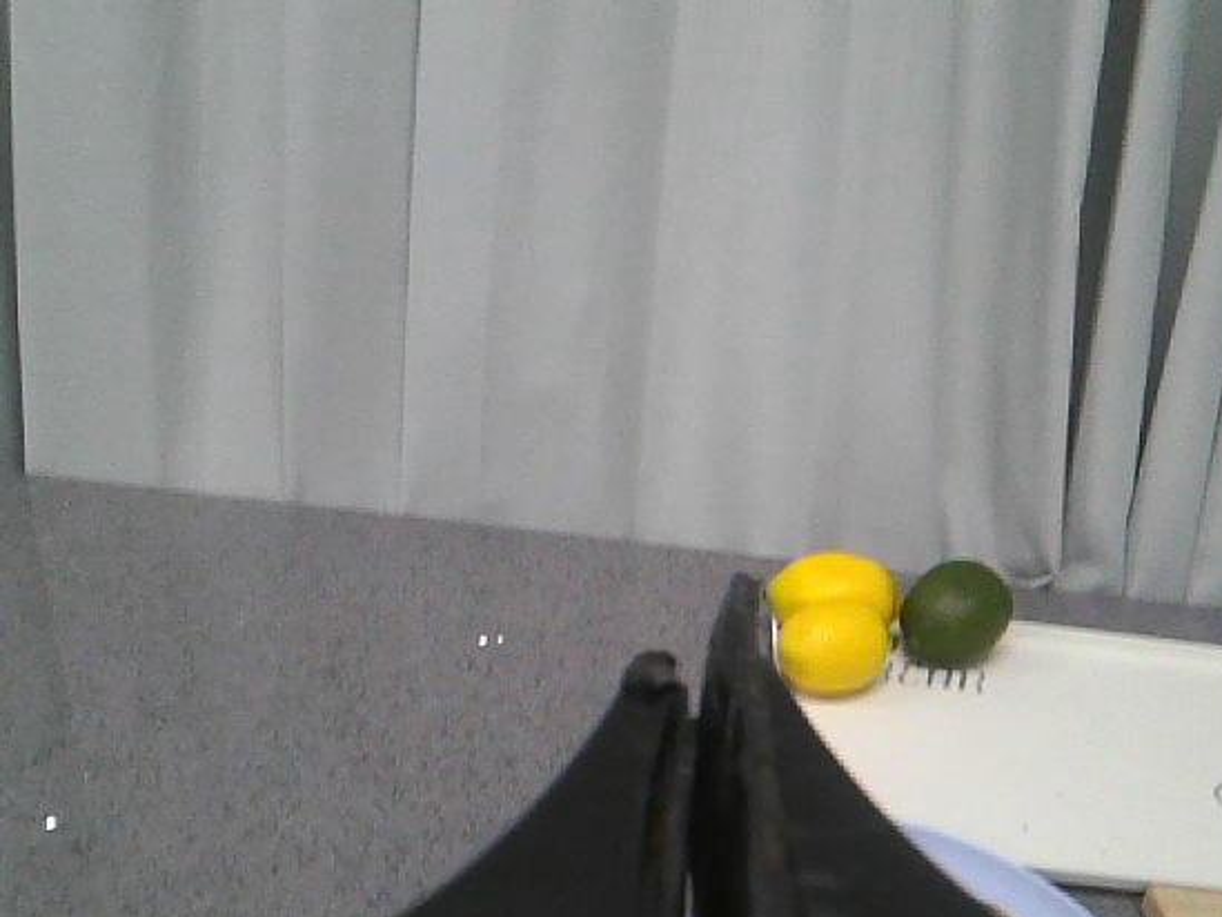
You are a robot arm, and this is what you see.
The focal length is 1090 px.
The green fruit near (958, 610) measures 2.8 inches across.
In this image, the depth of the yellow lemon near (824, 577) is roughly 28.2 inches.
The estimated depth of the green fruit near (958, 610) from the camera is 27.9 inches.
